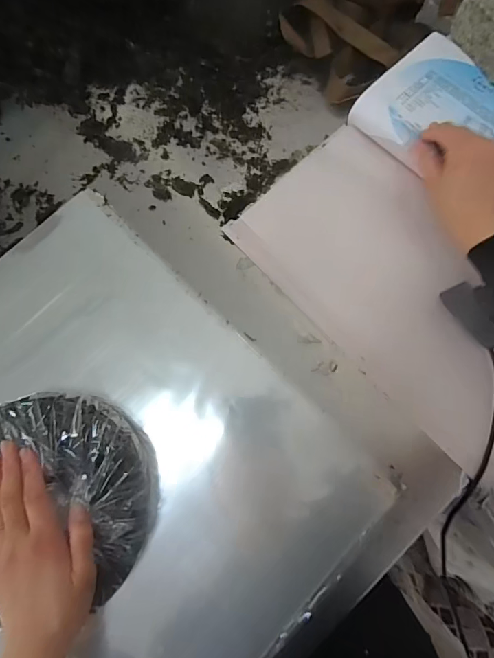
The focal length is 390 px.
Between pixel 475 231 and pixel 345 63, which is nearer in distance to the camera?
pixel 475 231

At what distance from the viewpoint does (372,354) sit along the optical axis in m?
0.454

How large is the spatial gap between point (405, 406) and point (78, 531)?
34.5 centimetres

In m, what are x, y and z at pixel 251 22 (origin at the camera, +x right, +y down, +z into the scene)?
(0.007, -0.449, 0.521)

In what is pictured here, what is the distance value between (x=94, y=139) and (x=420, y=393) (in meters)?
0.516

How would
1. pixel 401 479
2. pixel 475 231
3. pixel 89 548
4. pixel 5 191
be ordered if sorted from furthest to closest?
pixel 5 191 → pixel 401 479 → pixel 475 231 → pixel 89 548

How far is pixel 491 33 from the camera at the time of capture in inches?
16.80

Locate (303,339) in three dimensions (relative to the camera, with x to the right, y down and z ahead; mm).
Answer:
(64, 8, 459)

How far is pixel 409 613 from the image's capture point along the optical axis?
20.06 inches

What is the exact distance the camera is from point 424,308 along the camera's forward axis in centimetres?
43.8

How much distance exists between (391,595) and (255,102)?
2.141 ft

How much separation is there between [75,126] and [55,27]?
142 mm

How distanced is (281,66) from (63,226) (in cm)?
37.5

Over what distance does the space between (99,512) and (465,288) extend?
16.39 inches

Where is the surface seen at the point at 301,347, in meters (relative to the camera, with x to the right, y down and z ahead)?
(0.061, 0.017, 0.458)

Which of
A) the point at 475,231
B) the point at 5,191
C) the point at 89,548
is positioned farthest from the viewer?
the point at 5,191

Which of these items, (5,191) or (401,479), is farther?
(5,191)

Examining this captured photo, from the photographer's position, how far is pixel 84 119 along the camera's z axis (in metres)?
0.499

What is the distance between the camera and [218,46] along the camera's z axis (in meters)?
0.515

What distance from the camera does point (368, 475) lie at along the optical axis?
0.434 m

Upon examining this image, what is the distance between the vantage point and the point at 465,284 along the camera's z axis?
404mm

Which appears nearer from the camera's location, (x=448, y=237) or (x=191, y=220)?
(x=448, y=237)

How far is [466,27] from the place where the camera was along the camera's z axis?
1.468 ft
